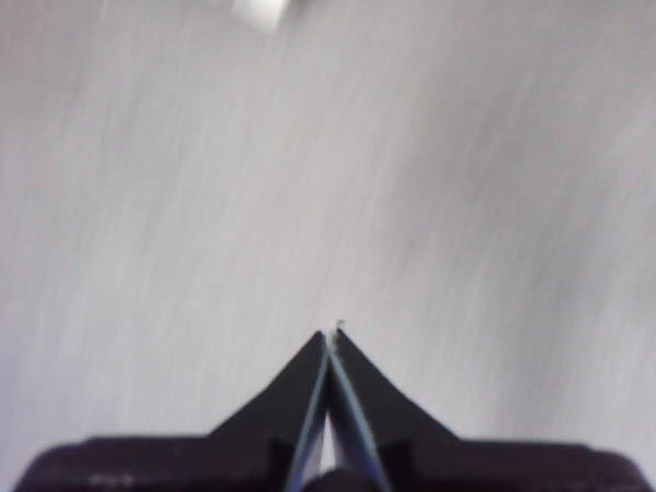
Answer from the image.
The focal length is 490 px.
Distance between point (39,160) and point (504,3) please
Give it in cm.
41.4

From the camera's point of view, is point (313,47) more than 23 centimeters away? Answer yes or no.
yes

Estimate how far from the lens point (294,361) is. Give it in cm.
10.9

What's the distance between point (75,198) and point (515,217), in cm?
35.5

